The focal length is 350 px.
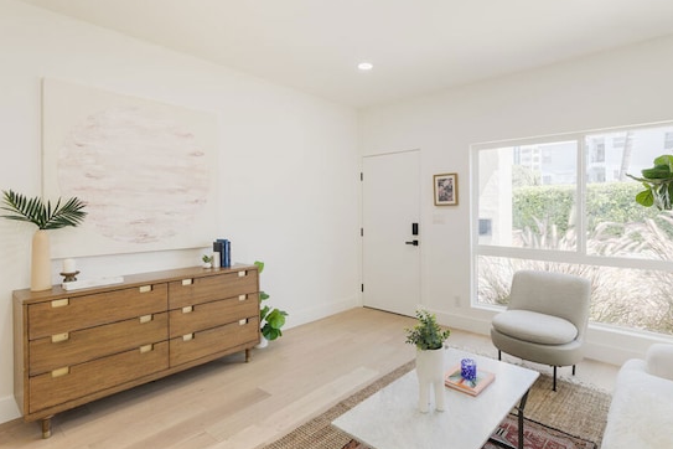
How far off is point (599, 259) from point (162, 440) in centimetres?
368

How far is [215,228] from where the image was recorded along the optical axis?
3.36 meters

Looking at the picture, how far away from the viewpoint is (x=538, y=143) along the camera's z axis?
3432 mm

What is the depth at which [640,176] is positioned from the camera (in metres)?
2.82

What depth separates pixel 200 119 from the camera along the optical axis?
3.23 meters

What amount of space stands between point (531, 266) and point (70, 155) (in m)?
4.12

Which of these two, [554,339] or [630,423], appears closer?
[630,423]

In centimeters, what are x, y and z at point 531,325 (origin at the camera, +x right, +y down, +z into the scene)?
(149, 77, 264)

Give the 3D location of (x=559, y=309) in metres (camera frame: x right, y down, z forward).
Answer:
(1.82, 0.69, 2.80)

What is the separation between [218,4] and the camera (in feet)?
7.70

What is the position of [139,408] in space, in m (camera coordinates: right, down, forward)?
(-1.35, 1.26, 2.53)

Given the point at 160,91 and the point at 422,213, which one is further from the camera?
the point at 422,213

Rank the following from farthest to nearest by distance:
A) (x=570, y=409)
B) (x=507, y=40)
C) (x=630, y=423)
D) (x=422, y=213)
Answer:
(x=422, y=213) > (x=507, y=40) > (x=570, y=409) > (x=630, y=423)

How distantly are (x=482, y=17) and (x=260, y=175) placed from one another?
248 cm

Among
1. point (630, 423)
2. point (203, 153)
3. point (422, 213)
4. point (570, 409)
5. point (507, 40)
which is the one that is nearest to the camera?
point (630, 423)

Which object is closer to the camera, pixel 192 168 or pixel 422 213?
pixel 192 168

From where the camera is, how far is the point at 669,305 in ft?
9.32

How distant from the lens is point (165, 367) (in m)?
2.69

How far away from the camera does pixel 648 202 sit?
2.26m

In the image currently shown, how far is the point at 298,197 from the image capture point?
13.6ft

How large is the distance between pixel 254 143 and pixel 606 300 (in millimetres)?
3726

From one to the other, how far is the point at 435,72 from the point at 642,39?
169cm

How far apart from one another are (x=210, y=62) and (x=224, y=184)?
1147 millimetres
